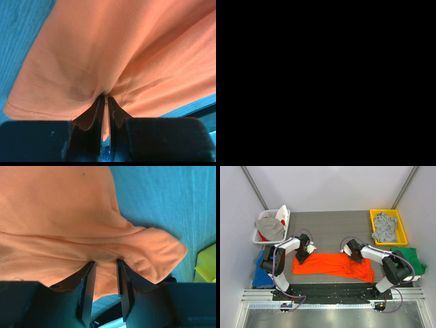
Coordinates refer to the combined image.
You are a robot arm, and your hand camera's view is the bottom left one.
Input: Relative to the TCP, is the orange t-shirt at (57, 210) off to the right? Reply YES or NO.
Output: NO.
